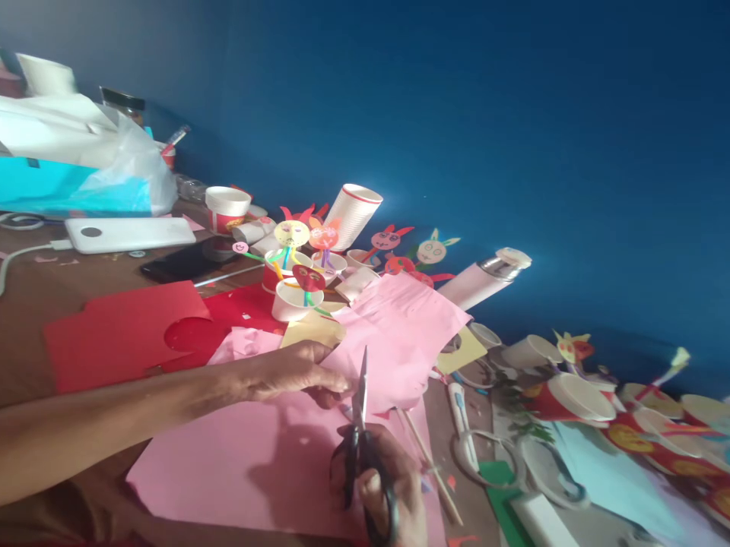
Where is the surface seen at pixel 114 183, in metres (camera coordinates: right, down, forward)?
(-0.373, -0.179, 0.316)

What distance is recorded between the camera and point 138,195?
360 mm

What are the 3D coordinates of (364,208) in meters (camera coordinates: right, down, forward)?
(-0.002, -0.146, 0.404)

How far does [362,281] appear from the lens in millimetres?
422

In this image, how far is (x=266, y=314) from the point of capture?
0.35 m

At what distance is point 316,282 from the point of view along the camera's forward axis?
299 millimetres

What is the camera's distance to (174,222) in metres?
0.38

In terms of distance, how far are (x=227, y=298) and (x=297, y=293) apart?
106 millimetres

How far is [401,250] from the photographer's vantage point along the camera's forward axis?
0.49 metres

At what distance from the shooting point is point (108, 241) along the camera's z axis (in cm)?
30.5

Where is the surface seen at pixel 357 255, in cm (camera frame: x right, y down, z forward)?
(-1.8, -5.0, 50.3)

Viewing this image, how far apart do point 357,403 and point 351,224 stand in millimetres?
343

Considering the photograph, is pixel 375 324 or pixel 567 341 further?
pixel 567 341

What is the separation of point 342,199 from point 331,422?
0.41 meters

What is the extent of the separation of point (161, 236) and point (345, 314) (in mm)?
342

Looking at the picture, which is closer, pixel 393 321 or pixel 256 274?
pixel 393 321

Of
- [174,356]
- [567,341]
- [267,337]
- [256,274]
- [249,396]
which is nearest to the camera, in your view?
[249,396]

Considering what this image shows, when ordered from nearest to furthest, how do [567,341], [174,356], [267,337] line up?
[174,356]
[267,337]
[567,341]

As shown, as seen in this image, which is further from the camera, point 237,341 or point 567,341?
point 567,341

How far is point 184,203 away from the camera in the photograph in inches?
20.16

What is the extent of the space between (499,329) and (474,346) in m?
0.13

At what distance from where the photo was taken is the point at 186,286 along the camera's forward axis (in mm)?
314

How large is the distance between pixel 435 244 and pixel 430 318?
182 millimetres
